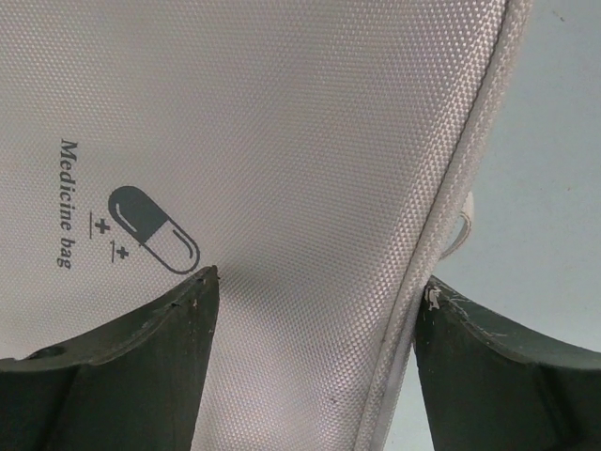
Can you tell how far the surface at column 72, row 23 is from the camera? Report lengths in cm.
about 15.2 cm
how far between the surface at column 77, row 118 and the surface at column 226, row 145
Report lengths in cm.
about 6.5 cm
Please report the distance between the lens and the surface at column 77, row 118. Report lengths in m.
about 0.165 m
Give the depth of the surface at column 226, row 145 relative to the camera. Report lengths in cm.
about 15.1 cm
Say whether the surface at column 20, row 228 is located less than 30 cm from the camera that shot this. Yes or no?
yes
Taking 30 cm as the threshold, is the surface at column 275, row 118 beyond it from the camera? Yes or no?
no
